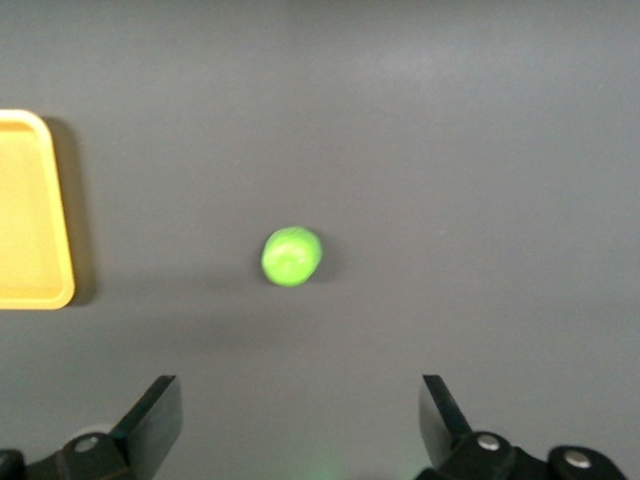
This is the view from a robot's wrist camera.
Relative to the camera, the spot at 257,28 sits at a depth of 50.4 centimetres.
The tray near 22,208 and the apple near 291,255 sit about 38.7 centimetres from each other.
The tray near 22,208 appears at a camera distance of 55.8 centimetres.
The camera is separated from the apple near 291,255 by 50.0 centimetres.
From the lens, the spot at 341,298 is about 57.9 centimetres away.
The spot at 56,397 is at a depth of 62.4 centimetres.
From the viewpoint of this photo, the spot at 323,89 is 51.8 centimetres away.
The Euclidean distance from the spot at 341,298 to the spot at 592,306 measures 35.8 centimetres.
